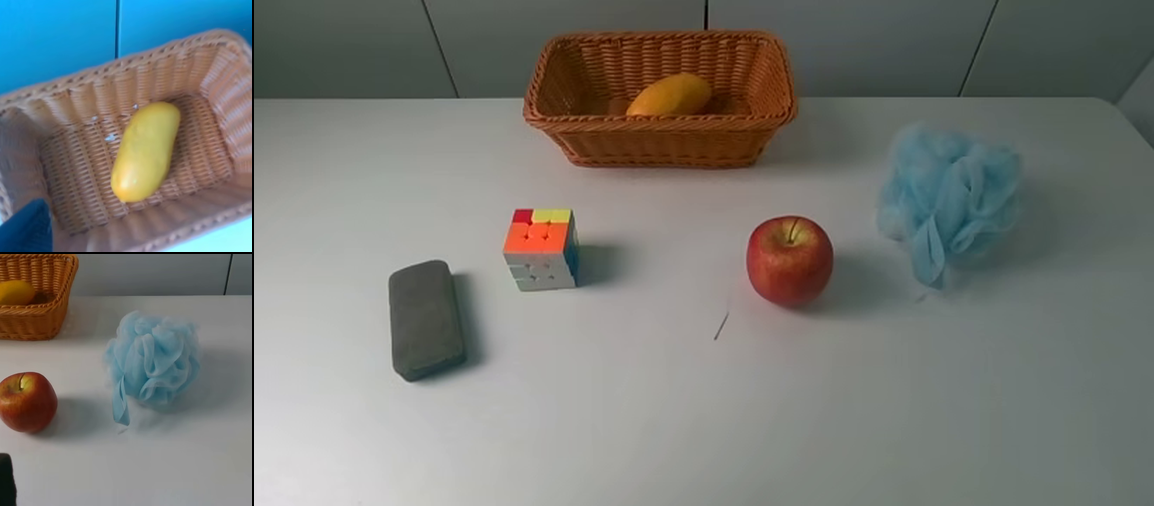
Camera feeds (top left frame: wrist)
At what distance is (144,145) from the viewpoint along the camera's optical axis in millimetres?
360

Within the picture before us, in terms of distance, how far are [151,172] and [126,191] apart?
3.4cm

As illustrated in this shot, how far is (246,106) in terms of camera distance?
36.2 centimetres

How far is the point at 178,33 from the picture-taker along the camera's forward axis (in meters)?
0.446

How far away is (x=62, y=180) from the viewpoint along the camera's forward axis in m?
0.386

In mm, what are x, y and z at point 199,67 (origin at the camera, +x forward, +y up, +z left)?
(382, 69, -86)

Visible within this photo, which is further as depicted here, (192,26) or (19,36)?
(192,26)

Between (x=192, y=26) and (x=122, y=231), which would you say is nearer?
(x=122, y=231)

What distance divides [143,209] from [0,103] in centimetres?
19.3

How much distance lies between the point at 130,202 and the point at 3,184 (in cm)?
14.1

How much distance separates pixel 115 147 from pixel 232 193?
5.62 inches

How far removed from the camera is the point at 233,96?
0.378 m

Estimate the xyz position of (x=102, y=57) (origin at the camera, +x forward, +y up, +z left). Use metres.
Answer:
(0.447, 0.092, 0.032)

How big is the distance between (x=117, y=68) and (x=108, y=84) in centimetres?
2.3

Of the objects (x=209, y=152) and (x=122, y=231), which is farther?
(x=209, y=152)

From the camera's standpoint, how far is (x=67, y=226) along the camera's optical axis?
0.373 meters

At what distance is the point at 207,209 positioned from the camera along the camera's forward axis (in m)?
0.332

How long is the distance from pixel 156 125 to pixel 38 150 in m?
0.140

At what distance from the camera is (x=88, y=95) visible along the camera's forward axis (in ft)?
1.158

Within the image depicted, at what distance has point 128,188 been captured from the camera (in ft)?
1.157

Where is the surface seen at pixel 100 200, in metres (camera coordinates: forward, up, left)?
(0.382, -0.086, 0.029)
